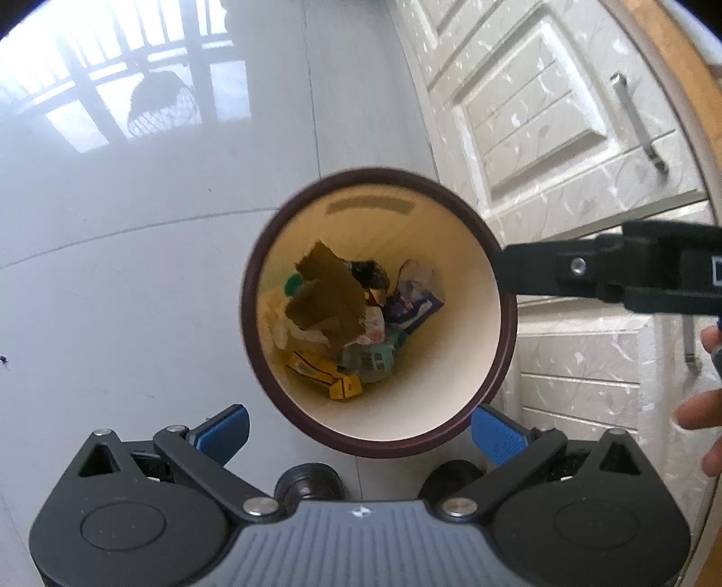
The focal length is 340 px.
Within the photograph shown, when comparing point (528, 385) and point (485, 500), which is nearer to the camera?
point (485, 500)

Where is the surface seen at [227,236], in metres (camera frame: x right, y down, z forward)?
(-0.204, -0.143, 0.479)

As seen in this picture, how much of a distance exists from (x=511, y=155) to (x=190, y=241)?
0.475 m

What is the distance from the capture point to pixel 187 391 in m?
0.454

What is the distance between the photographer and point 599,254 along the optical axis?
0.256 feet

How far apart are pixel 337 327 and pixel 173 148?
0.430m

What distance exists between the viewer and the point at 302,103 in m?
0.516

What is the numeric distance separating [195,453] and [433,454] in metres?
0.531

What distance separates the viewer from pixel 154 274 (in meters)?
0.447

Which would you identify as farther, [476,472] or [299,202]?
[476,472]

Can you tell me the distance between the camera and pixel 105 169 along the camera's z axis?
0.421 m

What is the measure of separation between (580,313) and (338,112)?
52.6cm

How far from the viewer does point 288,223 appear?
0.251m

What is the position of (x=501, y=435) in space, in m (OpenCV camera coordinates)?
(0.051, 0.038, 0.110)

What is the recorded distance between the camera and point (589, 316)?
11.50 inches

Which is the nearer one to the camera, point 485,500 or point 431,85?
point 485,500

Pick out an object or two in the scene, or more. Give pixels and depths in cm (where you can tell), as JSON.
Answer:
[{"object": "round bin", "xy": [377, 311], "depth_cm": 42.7}, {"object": "glossy grey tiled floor", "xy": [135, 270], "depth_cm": 43.8}, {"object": "white panelled cabinet", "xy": [541, 113], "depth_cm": 28.6}, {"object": "yellow carton", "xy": [329, 377], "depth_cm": 42.9}, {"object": "green cap", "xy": [294, 285]}]

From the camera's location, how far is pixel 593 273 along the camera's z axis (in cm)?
8.2
